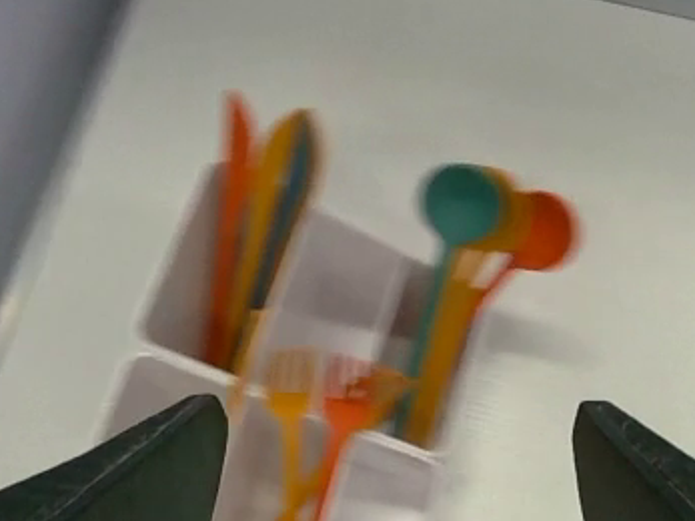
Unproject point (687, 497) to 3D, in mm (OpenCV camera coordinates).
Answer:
(40, 28, 87)

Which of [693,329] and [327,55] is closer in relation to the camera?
[693,329]

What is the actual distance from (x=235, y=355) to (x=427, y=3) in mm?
305

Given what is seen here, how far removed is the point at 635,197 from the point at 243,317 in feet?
0.902

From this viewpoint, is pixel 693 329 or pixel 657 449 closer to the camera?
pixel 657 449

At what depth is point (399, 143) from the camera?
1.752 feet

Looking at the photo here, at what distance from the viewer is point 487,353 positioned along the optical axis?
1.556 feet

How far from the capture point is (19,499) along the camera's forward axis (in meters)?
0.095

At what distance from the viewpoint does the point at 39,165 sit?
55.9cm

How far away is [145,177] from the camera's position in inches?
20.77

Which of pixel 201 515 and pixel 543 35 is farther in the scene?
pixel 543 35

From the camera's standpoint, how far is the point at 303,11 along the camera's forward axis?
579 millimetres

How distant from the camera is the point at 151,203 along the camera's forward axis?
0.520 meters

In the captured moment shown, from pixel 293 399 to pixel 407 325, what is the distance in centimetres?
9.9

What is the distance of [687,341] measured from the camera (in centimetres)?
47.3

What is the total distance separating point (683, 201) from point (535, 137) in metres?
0.109

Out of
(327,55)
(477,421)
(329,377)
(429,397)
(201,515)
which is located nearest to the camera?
(201,515)

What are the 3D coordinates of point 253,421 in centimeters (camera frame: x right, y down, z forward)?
(-4.3, 7.4, 36.1)

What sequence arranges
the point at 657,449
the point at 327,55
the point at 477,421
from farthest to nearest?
1. the point at 327,55
2. the point at 477,421
3. the point at 657,449

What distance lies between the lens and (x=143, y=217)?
0.516m

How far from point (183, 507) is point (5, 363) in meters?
0.396

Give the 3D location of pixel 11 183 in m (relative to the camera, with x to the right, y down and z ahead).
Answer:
(-0.216, -0.049, 0.534)

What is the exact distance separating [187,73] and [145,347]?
10.76 inches
